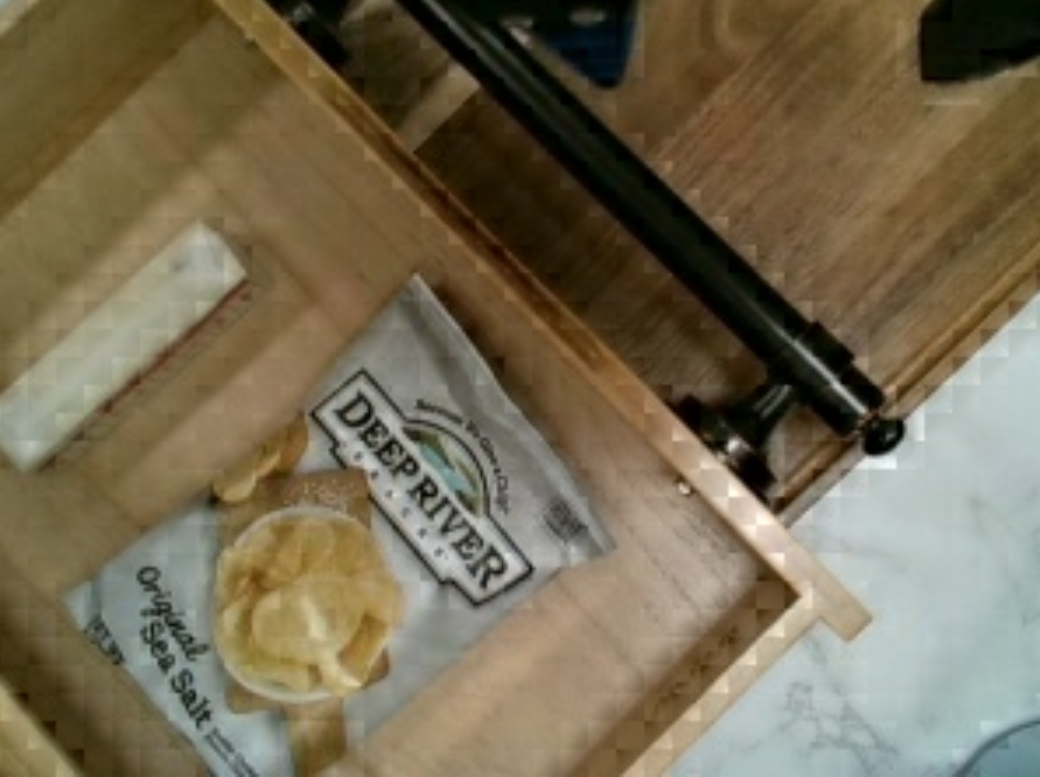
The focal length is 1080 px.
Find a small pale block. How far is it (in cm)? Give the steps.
Pixel: (110, 348)
Endpoints: (0, 448), (227, 245)
Apparent size = sqrt((227 - 0)^2 + (448 - 245)^2) = 305 px
True size ≈ 11.7 cm
Distance = focal length * true size / apparent size = 1080 * 11.7 / 305 = 41.4 cm
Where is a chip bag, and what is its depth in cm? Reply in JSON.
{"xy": [344, 551], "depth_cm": 39.8}
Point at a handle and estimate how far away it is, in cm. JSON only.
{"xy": [628, 201], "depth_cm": 38.3}
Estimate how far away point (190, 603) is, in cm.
40.4
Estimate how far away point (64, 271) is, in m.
0.46
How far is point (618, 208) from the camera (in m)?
0.39
